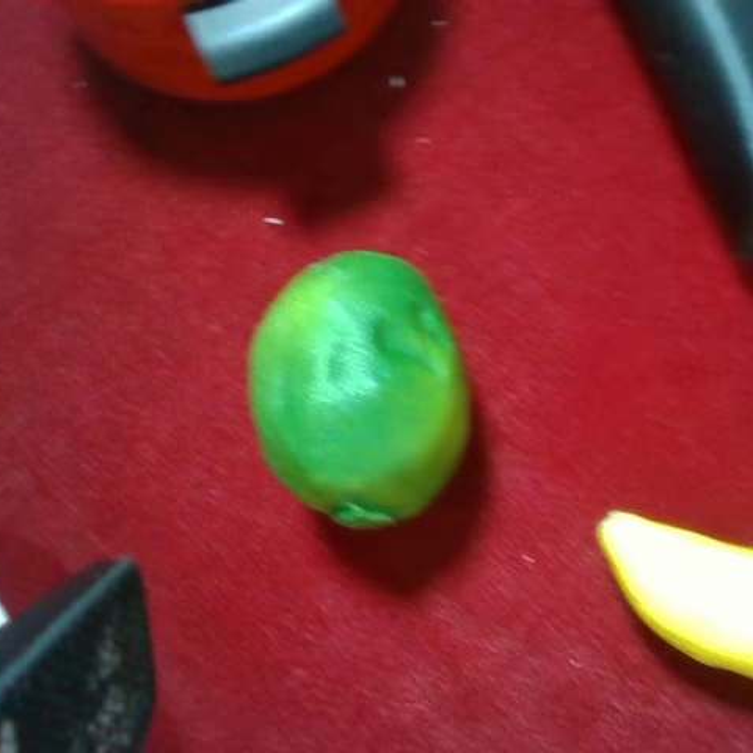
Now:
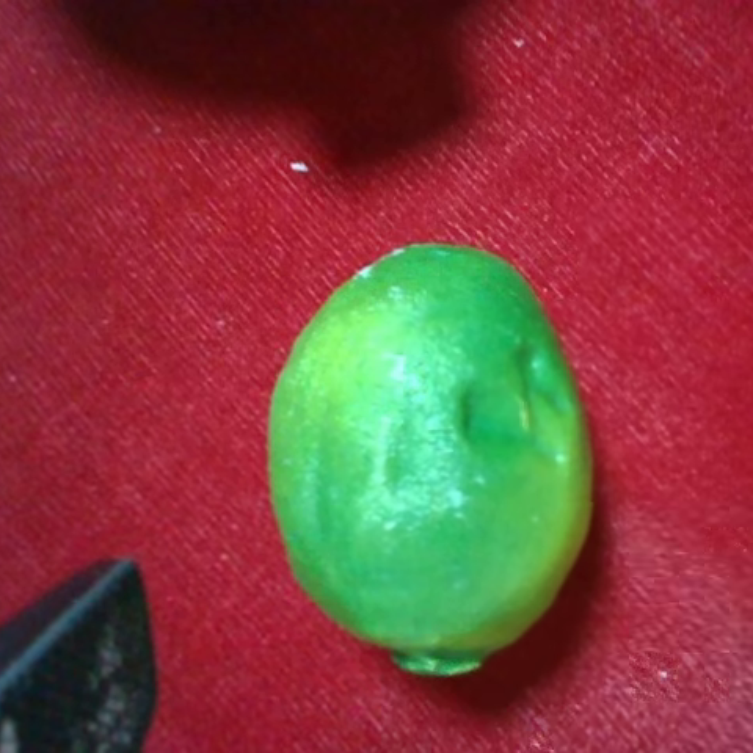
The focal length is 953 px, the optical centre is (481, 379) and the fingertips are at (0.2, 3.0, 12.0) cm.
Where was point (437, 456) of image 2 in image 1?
[360, 359]
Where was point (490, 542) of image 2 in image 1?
[394, 416]
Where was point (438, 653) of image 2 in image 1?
[362, 501]
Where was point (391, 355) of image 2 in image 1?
[331, 301]
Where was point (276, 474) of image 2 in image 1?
[255, 384]
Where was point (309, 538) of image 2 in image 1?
[276, 421]
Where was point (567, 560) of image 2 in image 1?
[450, 448]
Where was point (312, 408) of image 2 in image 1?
[279, 341]
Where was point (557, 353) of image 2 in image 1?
[441, 315]
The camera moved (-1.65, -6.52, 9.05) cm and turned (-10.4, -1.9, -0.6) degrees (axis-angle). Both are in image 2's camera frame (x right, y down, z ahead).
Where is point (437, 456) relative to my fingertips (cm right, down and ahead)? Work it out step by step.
Match in image 1: (360, 359)
Lens distortion: small
Corrected for the turn = (360, 359) rotated by (10.4, 1.9, 0.6) degrees = (391, 183)
Disparity in y = 183 − 456 = -273 px
Pixels from centre = 183 − 379 = -196 px
Depth = (focal length × move down − pixels from centre × move ahead) ÷ disparity = (953 × (-6.52) − (-196) × 9.05) ÷ (-273) = (-6213.56 − (-1773.8)) ÷ (-273) = -4439.76 ÷ (-273) = 16.3 cm
Right of the camera = (x − centre x) × depth ÷ focal length = (437 − 481) × 16.3 ÷ 953 = -0.8 cm
Down from the camera = (y − centre y) × depth ÷ focal length = (456 − 379) × 16.3 ÷ 953 = 1.3 cm
From the fingertips = (right, down, depth) − fingertips = (-0.8, 1.3, 16.3) − (0.2, 3.0, 12.0) = (-1.0, -1.7, 4.3) cm
If I closed now, would that point be between the fingertips? no
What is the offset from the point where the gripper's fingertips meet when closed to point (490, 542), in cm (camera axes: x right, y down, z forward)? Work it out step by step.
Match in image 1: (394, 416)
Lens distortion: small
Corrected for the turn = (394, 416) rotated by (10.4, 1.9, 0.6) degrees = (426, 241)
Disparity in y = 241 − 542 = -301 px
Pixels from centre = 241 − 379 = -138 px
Depth = (focal length × move down − pixels from centre × move ahead) ÷ disparity = (953 × (-6.52) − (-138) × 9.05) ÷ (-301) = (-6213.56 − (-1248.9)) ÷ (-301) = -4964.66 ÷ (-301) = 16.5 cm
Right of the camera = (x − centre x) × depth ÷ focal length = (490 − 481) × 16.5 ÷ 953 = 0.2 cm
Down from the camera = (y − centre y) × depth ÷ focal length = (542 − 379) × 16.5 ÷ 953 = 2.8 cm
From the fingertips = (right, down, depth) − fingertips = (0.2, 2.8, 16.5) − (0.2, 3.0, 12.0) = (0.0, -0.2, 4.5) cm
If I closed now, would that point be between the fingertips? no
